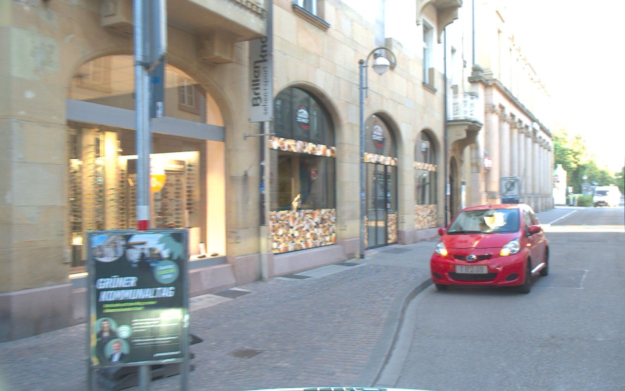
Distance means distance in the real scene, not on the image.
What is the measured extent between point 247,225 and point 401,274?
11.1 feet

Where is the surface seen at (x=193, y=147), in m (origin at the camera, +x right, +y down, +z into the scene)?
(-2.26, -0.78, 9.61)

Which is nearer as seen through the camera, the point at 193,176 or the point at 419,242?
the point at 193,176

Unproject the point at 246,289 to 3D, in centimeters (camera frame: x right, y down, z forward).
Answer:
(-118, 153, 872)

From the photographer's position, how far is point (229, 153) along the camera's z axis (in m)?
8.97

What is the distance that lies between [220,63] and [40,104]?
320 cm

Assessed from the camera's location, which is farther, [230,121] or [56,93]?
[230,121]

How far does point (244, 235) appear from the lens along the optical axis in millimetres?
9018

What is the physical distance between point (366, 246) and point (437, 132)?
7.75 m

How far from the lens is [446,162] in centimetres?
1980

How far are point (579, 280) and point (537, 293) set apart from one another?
1.77 metres

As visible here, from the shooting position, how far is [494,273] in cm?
858

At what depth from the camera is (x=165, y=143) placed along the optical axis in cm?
1001

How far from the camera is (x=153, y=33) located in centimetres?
389

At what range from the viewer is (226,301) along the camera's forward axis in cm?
781

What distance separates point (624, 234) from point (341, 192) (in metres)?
14.2

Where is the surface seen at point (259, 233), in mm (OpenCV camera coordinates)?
(-1032, 701, 9392)

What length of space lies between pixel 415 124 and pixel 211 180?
9324mm

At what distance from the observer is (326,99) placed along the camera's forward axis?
11.9 metres

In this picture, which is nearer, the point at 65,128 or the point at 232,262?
the point at 65,128

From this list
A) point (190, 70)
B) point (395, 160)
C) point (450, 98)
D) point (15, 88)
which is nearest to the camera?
point (15, 88)

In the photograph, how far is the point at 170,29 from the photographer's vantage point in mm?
3581

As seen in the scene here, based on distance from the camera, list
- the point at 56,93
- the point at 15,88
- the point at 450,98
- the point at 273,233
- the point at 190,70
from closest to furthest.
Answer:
1. the point at 15,88
2. the point at 56,93
3. the point at 190,70
4. the point at 273,233
5. the point at 450,98
